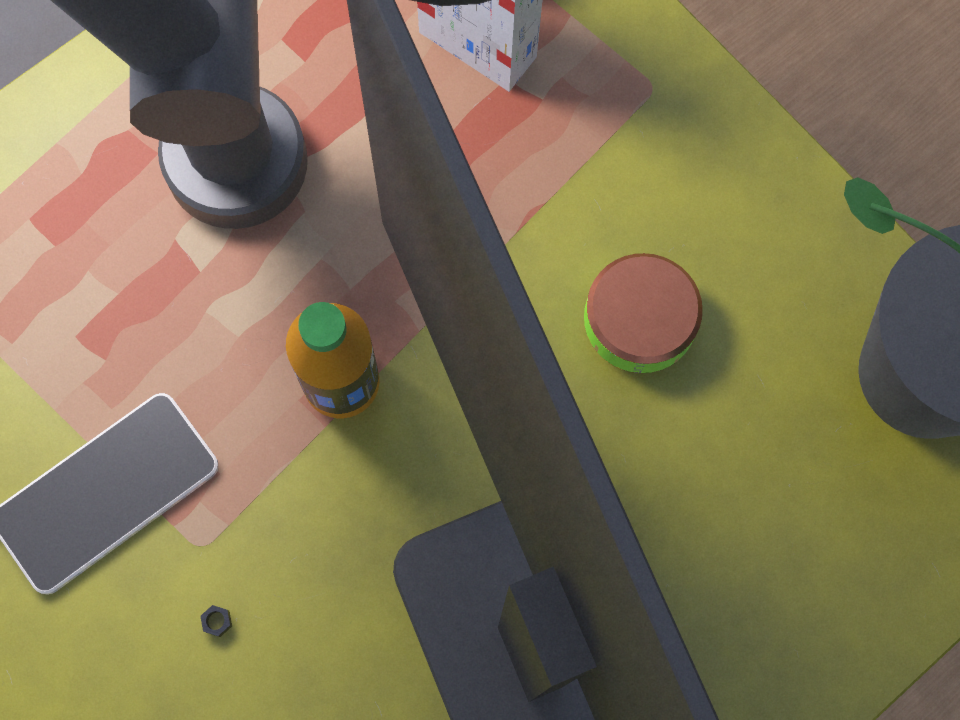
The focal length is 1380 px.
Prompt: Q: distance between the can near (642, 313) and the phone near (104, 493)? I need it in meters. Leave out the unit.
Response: 0.410

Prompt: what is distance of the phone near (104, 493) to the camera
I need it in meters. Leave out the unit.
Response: 0.997

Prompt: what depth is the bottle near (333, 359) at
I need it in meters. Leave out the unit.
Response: 0.910

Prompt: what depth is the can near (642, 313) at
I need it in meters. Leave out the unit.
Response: 1.010

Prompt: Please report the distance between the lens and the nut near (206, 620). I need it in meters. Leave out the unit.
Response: 0.974

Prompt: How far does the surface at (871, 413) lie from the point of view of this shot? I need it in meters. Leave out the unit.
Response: 1.028

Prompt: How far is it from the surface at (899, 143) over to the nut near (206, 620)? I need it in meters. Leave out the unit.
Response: 1.416

